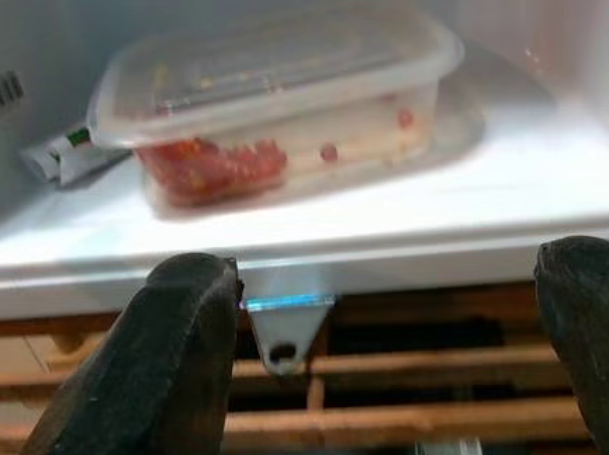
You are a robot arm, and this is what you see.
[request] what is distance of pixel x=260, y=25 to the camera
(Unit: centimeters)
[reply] I'd say 36.6 centimeters.
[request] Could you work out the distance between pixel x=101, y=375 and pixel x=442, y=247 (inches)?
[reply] 7.8 inches
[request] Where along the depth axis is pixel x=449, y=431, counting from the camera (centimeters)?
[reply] The depth is 20.6 centimeters.
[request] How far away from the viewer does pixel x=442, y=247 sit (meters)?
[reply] It's about 0.243 meters away.
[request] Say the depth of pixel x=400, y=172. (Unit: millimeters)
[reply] Close to 273 millimeters.
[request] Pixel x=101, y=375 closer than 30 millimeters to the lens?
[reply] no
